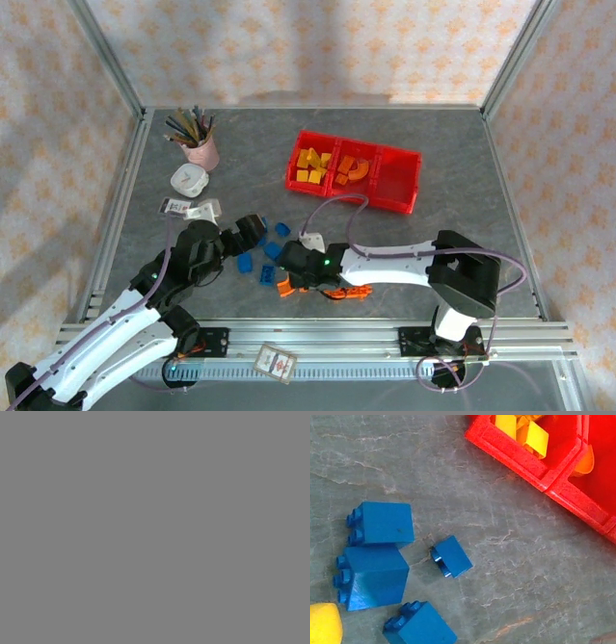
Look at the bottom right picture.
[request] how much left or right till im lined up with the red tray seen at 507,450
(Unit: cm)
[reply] 2.1 cm right
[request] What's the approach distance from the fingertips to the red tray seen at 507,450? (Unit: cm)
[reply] 25.9 cm
